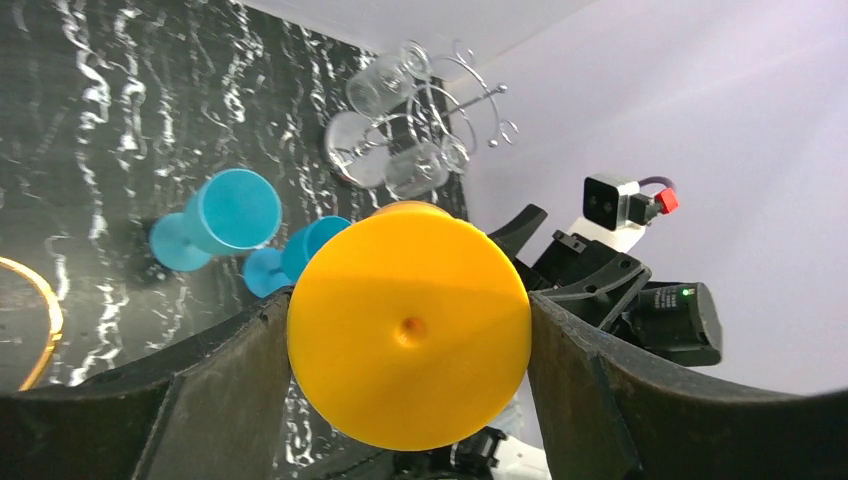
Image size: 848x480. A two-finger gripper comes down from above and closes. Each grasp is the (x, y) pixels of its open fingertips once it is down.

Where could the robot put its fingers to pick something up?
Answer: [[428, 132], [450, 185]]

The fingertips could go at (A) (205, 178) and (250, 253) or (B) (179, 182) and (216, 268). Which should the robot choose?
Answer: A

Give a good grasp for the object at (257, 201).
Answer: [[203, 178], [252, 253]]

